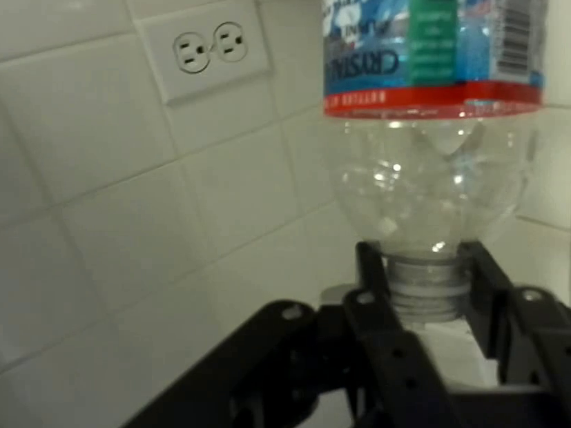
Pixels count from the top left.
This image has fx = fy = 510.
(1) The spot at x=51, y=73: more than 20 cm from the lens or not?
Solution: yep
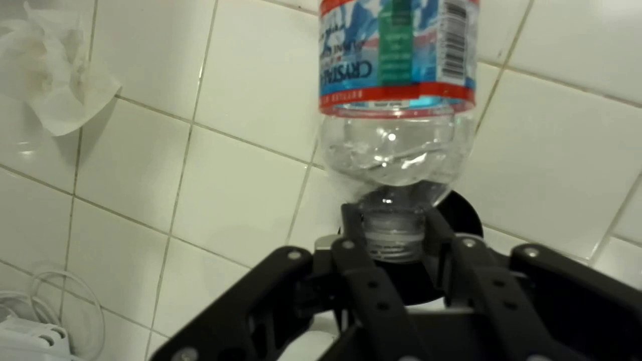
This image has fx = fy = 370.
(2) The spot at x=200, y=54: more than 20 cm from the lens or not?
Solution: yep
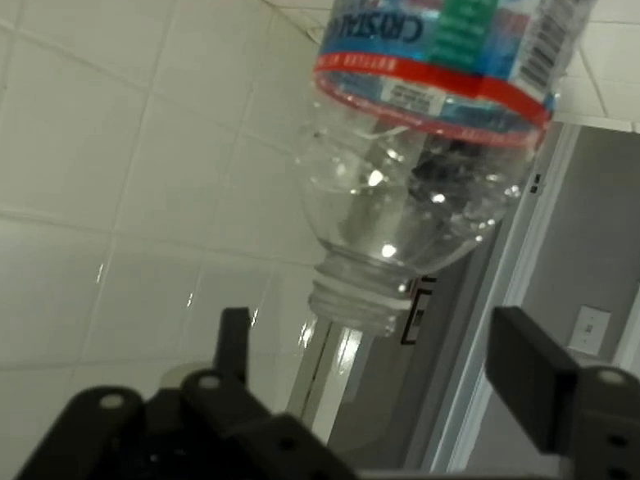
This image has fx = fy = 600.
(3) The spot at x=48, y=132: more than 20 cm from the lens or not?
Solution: yep
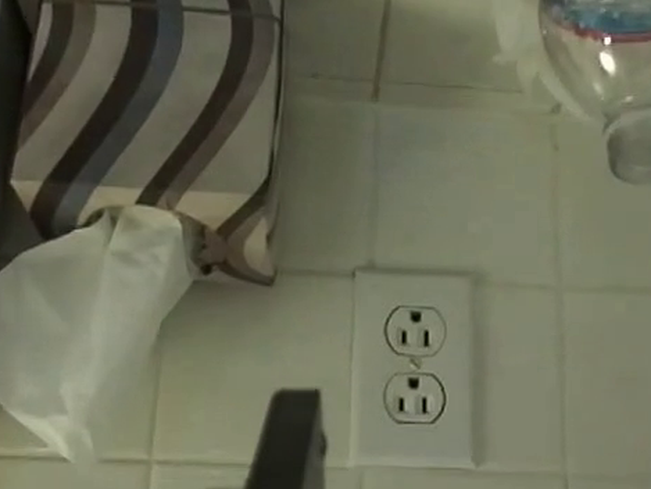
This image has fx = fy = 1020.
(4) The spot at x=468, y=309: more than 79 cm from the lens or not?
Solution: nope
